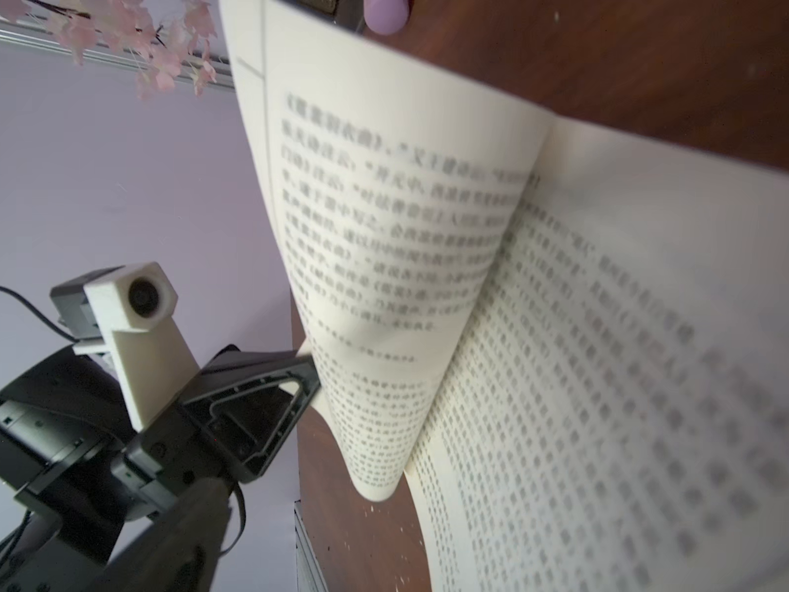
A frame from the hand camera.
Relative to my fingertips, how far to the side is the page located at (x=706, y=257)?
8 cm to the right

wrist view, fingers at the page located at (x=706, y=257), up or down?
Up

How far forward of the tool tip is the page located at (x=706, y=257), along the tool axis?
1 cm

